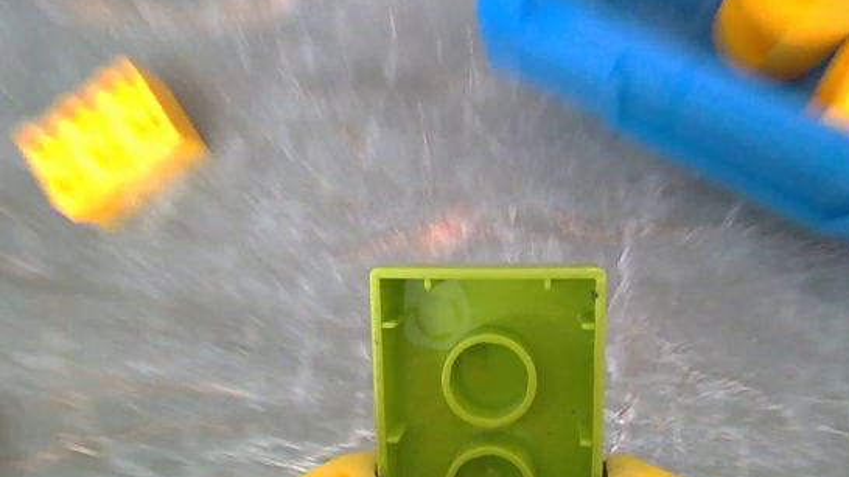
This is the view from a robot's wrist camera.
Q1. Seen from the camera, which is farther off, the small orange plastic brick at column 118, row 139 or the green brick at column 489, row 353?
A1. small orange plastic brick

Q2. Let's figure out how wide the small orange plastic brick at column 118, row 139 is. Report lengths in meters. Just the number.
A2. 0.052

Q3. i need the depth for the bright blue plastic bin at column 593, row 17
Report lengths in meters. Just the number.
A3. 0.153

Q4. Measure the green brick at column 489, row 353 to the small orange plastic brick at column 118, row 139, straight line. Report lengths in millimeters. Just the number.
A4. 183

